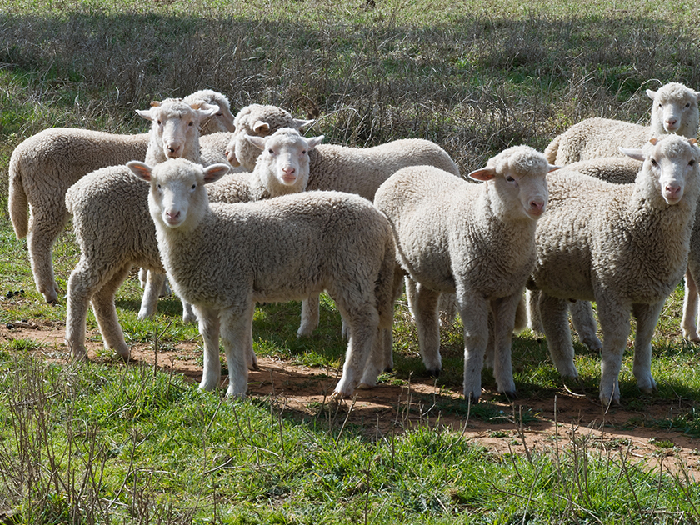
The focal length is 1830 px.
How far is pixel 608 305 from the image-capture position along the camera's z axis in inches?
451

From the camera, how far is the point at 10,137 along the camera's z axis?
22.3m

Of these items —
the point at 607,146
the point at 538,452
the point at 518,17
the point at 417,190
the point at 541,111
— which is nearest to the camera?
the point at 538,452

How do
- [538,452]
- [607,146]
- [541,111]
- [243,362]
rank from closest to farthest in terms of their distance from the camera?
[538,452] < [243,362] < [607,146] < [541,111]

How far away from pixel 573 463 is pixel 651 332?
3.73m

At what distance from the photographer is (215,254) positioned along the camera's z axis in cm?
1094

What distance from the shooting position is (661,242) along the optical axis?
11.3 m

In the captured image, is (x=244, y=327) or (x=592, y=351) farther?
(x=592, y=351)

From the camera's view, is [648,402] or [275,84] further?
[275,84]

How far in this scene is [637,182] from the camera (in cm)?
1163

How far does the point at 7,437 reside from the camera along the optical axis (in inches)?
363

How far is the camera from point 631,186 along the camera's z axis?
11.9 metres

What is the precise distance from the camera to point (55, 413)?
987 centimetres

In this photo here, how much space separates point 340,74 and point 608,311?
16.0 meters

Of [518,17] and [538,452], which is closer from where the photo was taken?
[538,452]

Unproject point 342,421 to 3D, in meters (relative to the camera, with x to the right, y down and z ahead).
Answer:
(-0.05, 0.91, 10.51)

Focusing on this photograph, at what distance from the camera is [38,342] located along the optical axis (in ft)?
43.6

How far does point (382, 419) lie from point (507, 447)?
3.80 feet

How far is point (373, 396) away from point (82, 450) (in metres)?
3.20

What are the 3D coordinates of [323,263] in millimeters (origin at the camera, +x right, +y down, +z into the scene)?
(-162, 8, 11304)

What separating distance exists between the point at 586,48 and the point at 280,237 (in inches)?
736

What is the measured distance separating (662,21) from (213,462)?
83.5ft

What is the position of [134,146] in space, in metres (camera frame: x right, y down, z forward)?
(-1.91, -1.03, 16.23)
